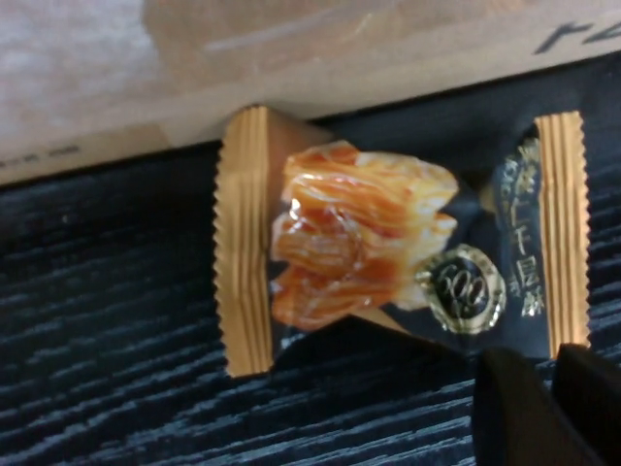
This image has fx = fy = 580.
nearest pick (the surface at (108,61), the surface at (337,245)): The surface at (108,61).
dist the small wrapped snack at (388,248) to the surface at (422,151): 4.4 centimeters.
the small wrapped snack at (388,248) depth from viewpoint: 12.9 centimeters.
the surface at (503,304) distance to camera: 13.4 centimeters.
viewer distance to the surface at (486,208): 13.1 centimeters.
